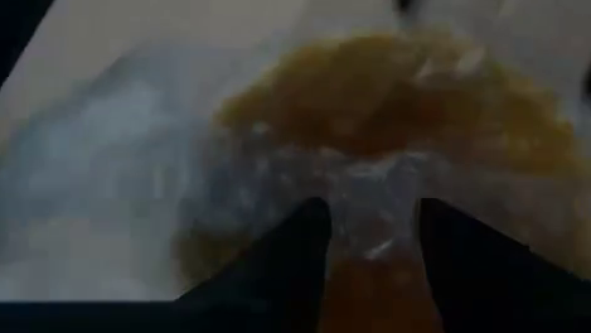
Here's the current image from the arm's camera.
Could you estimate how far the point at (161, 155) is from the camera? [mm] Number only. 189
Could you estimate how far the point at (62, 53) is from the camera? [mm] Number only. 192
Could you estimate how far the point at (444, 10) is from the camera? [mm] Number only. 178
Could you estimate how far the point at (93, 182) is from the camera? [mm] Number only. 189
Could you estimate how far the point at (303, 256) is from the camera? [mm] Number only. 73
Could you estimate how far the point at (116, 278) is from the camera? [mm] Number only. 181
